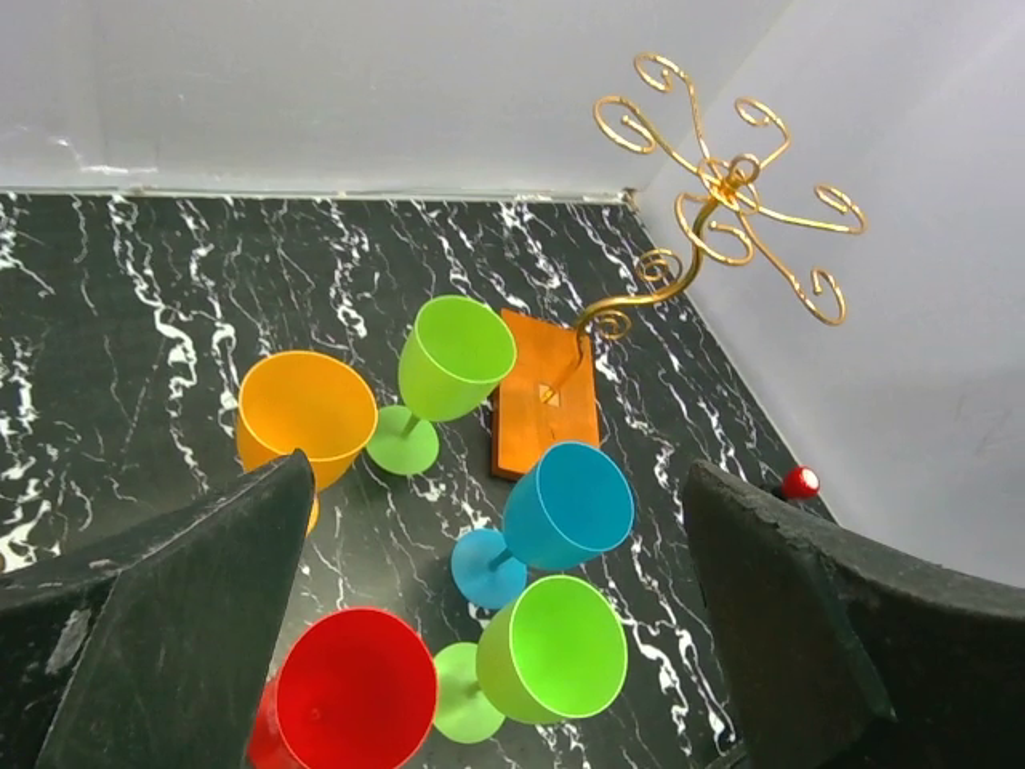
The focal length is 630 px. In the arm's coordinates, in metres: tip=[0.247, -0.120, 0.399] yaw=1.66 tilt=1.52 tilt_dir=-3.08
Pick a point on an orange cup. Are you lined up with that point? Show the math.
Orange cup: pixel (305, 401)
Going straight down, the gripper lands at: (248, 717)
Error right in the image: about -0.022 m (as if seen from straight overhead; perspective puts the point's pixel right of the landing spot)
Error up in the image: about 0.182 m
Image right, in the arm's axes = (cos(yaw), sin(yaw)) = (cos(1.66), sin(1.66)) = (-0.089, 0.996)
Image up, in the arm's axes = (-sin(yaw), cos(yaw)) = (-0.996, -0.089)
Move = error right * image right + error up * image up = -0.022 * (-0.089, 0.996) + 0.182 * (-0.996, -0.089) = (-0.179, -0.038) m
New position = tip + move = (0.247, -0.120) + (-0.179, -0.038) = (0.068, -0.158) m
Distance to move = sqrt((-0.179)^2 + (-0.038)^2) = 0.183 m
Lined up (within 0.02 m)? 0.183 >= 0.02, so no
